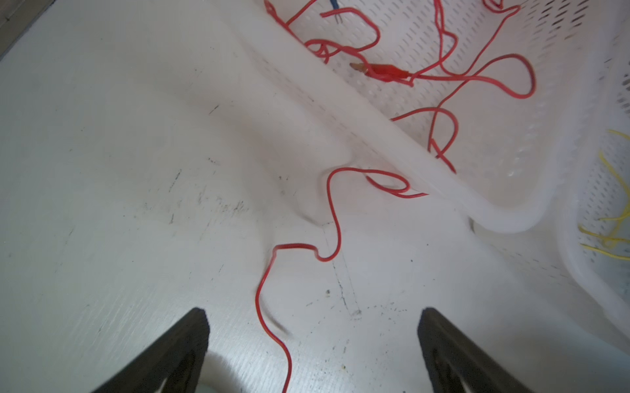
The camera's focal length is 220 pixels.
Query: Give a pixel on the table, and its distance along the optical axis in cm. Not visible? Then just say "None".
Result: (x=101, y=170), 17 cm
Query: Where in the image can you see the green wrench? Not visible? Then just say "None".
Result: None
